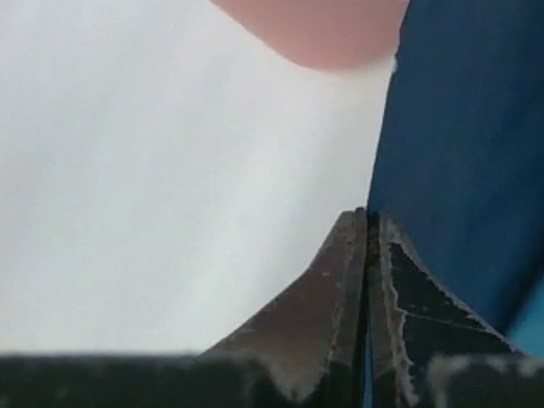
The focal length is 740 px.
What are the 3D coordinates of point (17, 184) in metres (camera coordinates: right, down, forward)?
(-0.186, -0.016, 0.578)

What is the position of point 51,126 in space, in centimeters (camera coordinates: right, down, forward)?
(-16.1, -5.9, 57.2)

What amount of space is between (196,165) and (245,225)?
60mm

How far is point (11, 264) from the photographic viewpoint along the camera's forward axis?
22.05 inches

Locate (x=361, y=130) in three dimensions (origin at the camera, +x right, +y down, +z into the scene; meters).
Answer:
(0.051, -0.041, 0.407)

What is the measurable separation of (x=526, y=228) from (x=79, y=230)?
1.085 ft

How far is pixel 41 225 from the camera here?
551 millimetres

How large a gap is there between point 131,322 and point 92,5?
0.827 ft

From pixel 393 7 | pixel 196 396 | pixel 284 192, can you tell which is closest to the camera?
pixel 196 396

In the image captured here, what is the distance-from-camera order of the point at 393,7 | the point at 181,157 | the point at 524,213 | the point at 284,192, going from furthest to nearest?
1. the point at 181,157
2. the point at 284,192
3. the point at 393,7
4. the point at 524,213

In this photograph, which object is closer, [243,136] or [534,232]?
[534,232]

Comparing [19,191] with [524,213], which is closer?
[524,213]

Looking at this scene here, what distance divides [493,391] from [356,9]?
1.170 feet

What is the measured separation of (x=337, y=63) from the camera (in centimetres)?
41.5

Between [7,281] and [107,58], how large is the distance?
0.174m

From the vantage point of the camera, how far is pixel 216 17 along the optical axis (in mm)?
496

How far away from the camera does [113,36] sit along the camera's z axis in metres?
0.555

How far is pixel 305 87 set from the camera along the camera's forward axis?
17.24 inches

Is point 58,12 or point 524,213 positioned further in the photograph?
point 58,12

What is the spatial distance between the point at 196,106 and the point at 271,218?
0.341 ft

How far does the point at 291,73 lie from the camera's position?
446 mm

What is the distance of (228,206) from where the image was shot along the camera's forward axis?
0.451 m

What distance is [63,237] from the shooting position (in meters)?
0.533
